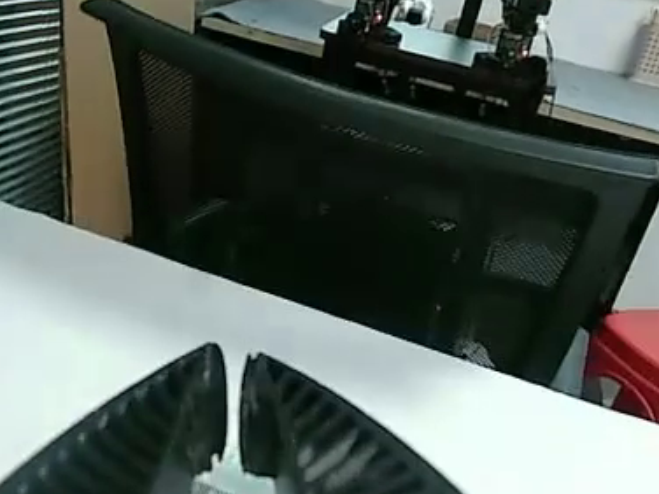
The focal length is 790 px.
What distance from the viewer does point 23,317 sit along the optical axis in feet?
1.748

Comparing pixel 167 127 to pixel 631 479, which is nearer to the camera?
pixel 631 479

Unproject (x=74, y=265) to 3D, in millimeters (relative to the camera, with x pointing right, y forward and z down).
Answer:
(-198, 605, 14)

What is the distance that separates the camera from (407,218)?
27.27 inches

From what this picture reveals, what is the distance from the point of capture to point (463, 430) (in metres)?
0.541

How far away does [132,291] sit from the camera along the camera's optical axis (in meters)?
0.591

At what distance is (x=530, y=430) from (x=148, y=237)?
456mm

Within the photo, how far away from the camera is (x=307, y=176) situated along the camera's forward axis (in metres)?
0.705

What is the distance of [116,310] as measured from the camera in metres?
0.565

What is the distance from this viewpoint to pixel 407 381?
22.61 inches

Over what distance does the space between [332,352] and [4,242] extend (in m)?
0.272

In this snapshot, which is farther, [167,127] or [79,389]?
[167,127]

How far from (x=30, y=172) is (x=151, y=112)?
0.801 m

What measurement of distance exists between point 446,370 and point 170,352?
20.5cm

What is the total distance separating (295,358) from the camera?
565 mm

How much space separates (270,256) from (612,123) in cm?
135.1

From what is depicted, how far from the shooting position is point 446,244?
70.1cm

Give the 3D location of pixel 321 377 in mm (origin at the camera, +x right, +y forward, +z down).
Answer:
(-6, 552, 91)

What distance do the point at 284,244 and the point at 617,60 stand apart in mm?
1932

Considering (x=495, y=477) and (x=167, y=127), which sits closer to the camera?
(x=495, y=477)

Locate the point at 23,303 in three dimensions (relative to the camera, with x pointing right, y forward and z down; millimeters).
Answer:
(-216, 547, 40)
